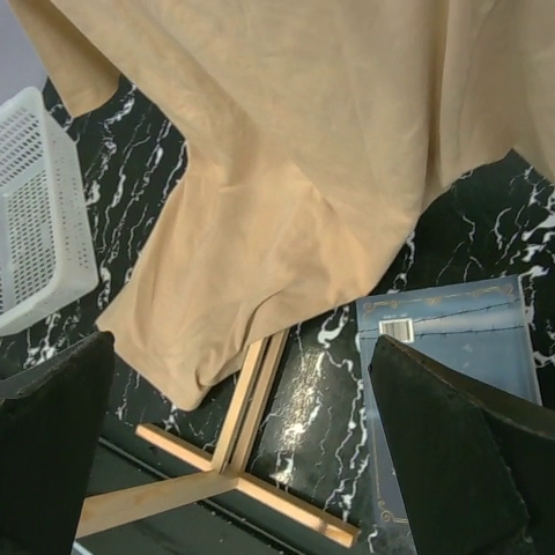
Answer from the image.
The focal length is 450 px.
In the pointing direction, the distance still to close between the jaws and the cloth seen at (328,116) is 20.2 cm.
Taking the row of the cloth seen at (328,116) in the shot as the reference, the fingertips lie below it.
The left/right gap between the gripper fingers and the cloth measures 6.1 cm to the right.
